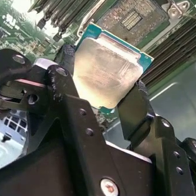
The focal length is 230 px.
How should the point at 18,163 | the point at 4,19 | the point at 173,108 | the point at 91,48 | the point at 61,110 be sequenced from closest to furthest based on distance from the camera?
the point at 18,163
the point at 61,110
the point at 91,48
the point at 4,19
the point at 173,108

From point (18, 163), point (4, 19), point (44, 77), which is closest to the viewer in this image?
point (18, 163)

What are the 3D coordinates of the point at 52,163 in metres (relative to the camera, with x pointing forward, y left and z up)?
(0.069, 0.014, -0.020)

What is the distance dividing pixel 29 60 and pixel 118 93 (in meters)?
0.066

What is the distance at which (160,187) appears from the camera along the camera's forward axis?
8.0 centimetres

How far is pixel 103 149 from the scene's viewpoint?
75 millimetres

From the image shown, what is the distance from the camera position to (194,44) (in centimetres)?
25.8

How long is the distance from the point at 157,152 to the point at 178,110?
167 mm

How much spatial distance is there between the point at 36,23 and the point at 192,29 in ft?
0.542

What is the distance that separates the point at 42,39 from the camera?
25.4cm

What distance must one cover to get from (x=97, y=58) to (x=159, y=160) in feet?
0.228

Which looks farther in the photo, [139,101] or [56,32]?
[56,32]

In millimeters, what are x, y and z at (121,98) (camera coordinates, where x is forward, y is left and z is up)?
(154, -15, 0)

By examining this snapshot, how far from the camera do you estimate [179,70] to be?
0.914ft

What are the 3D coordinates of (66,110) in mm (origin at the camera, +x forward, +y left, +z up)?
(84, 11, -4)

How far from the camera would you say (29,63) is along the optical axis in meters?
0.104

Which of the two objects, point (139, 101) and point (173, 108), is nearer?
point (139, 101)

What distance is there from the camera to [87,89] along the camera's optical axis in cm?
14.9

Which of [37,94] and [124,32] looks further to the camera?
[124,32]

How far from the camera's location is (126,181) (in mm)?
78

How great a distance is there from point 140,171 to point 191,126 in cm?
16.0

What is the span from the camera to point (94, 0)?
22.8 centimetres
